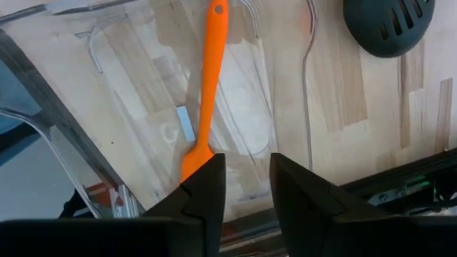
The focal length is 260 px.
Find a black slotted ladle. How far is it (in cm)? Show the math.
Location: (388, 14)
Endpoints: (345, 20), (430, 20)
Size in the image = 430 - 345 = 85 px
Actual size ≈ 7.0 cm
Distance = focal length * actual size / size in the image = 260 * 7.0 / 85 = 21.4 cm
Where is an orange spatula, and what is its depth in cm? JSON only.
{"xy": [206, 101], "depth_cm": 24.4}
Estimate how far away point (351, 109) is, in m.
0.263
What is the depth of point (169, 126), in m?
0.257
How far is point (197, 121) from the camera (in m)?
0.257
